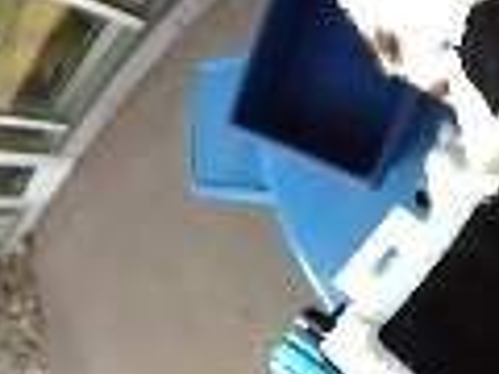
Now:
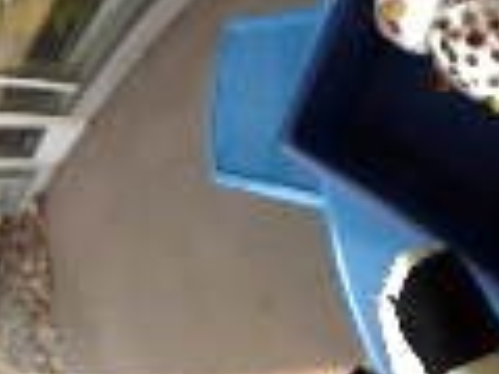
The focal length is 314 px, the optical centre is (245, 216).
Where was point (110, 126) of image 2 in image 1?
[96, 164]
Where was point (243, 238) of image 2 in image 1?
[222, 253]
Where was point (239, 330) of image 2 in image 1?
[224, 341]
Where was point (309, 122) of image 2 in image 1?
[243, 110]
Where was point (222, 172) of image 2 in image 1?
[199, 189]
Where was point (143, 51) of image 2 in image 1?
[126, 94]
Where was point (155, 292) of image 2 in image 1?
[143, 316]
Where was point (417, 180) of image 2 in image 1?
[318, 141]
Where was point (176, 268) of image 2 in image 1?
[162, 289]
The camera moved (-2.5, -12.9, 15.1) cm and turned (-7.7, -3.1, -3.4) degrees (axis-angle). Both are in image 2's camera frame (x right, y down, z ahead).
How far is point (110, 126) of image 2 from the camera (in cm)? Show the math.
In image 1: (96, 164)
Lens distortion: too large to triangulate
Depth by eye ≈ 213.1 cm
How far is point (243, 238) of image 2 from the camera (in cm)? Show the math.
In image 1: (222, 253)
Lens distortion: small
Corrected for the turn = (222, 253) rotated by (7.7, 3.1, 3.4) degrees = (238, 210)
Parallax in y = 210 - 238 = -28 px
Pixels from centre = 210 - 216 = -6 px
Depth = (focal length * move down - pixels from centre * move ahead) / parallax = (314 * (-12.9) - (-6) * 15.1) / (-28) = (-4050.6 - (-90.6)) / (-28) = -3960 / (-28) = 141.4 cm
